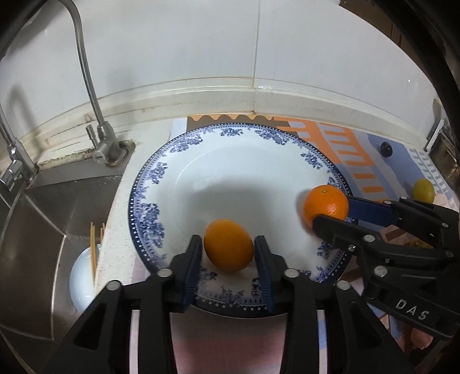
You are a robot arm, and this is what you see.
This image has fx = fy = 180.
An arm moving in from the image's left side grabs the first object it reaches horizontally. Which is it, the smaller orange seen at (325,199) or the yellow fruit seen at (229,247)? The yellow fruit.
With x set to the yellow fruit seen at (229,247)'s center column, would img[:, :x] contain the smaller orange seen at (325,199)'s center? No.
